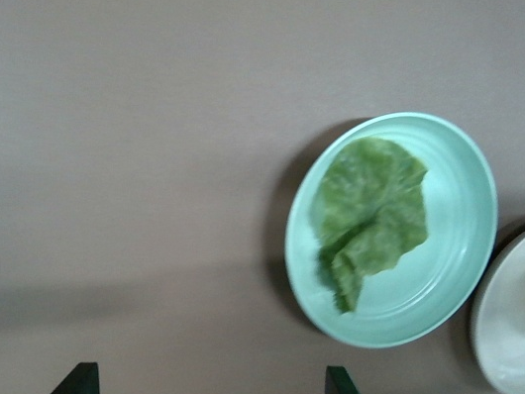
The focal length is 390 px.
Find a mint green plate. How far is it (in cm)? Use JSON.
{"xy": [406, 299], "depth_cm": 35.3}
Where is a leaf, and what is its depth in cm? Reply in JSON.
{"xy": [373, 209], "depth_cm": 31.4}
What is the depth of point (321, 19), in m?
0.286
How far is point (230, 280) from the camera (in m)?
0.309
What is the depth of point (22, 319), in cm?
27.5
